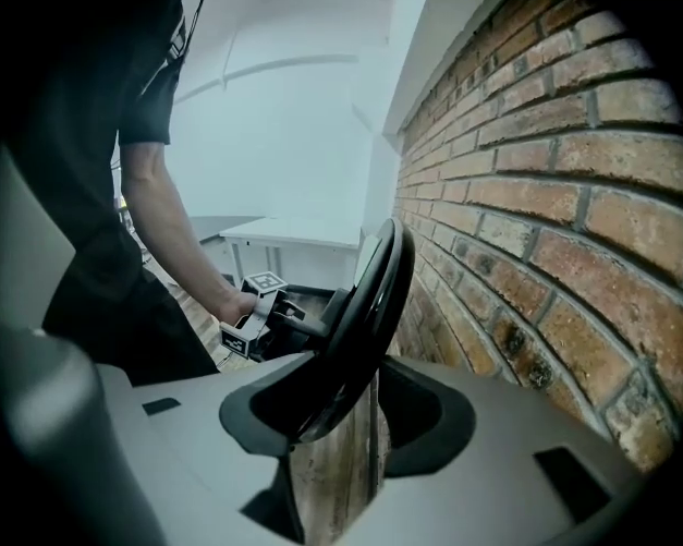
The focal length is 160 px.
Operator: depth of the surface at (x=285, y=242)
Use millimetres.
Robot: Maybe 797 millimetres.
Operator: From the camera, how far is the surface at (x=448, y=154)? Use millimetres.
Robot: It's roughly 336 millimetres from the lens.
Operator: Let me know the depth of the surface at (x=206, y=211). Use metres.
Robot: The camera is 1.317 metres from the surface at (x=206, y=211).
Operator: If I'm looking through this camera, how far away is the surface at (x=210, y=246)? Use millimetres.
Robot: 753 millimetres, roughly.
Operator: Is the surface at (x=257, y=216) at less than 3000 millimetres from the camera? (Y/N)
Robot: Y
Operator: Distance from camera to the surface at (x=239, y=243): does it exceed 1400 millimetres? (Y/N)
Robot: N
